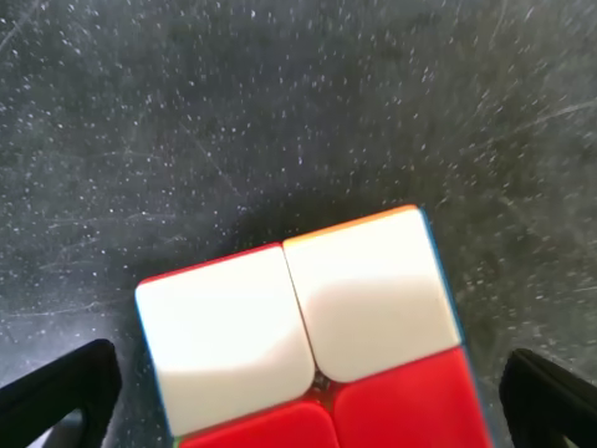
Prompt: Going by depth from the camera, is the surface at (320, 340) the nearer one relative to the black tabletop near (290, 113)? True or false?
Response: true

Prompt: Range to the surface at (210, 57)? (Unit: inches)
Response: 4.9

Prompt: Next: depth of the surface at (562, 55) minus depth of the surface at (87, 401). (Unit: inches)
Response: 1.9

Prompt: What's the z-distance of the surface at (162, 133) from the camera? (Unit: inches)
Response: 4.7

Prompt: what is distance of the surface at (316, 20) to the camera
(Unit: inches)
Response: 5.0

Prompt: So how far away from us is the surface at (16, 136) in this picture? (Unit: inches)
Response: 4.6

